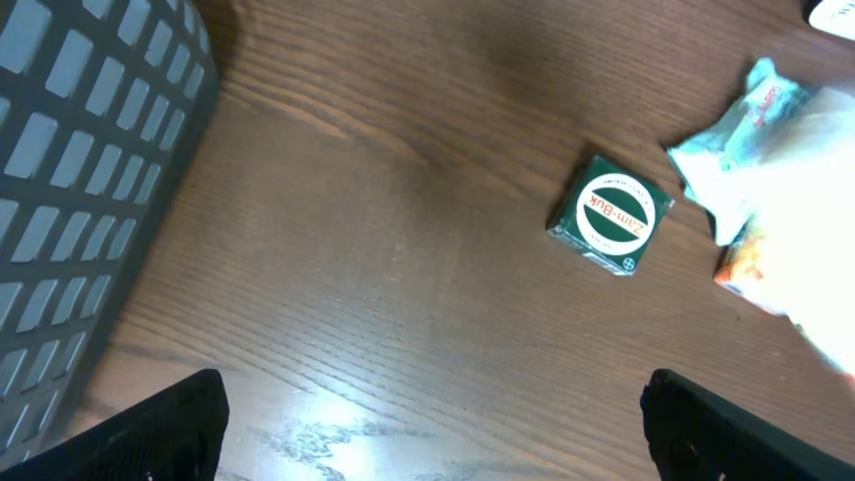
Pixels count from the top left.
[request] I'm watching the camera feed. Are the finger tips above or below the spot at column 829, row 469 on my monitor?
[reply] above
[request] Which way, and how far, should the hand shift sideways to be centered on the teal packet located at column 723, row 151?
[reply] right: 20.6 centimeters
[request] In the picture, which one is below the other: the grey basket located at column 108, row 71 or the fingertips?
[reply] the fingertips
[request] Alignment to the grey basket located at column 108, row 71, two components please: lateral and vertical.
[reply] left: 14.4 centimeters, up: 5.6 centimeters
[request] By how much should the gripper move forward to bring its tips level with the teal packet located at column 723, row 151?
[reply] about 22.9 centimeters
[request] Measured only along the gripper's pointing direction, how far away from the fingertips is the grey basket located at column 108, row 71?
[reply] about 13.5 centimeters
